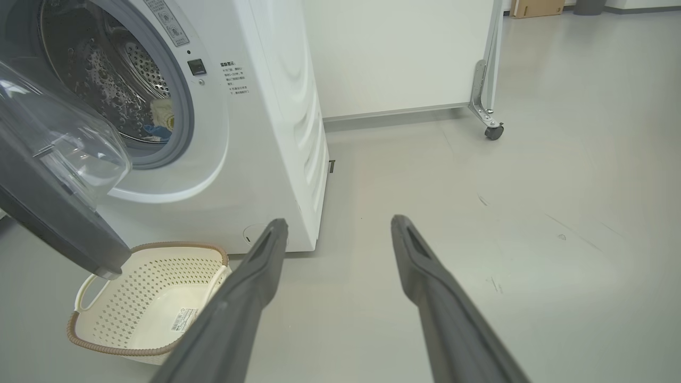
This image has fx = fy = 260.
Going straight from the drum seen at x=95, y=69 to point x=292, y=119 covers 52 centimetres.
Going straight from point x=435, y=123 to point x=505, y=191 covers 46 centimetres.
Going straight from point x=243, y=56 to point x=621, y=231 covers 88 centimetres.
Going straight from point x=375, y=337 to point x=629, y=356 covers 43 centimetres.
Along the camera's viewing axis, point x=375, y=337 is 51 centimetres out.
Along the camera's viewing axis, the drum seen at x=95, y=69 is 61 centimetres out.
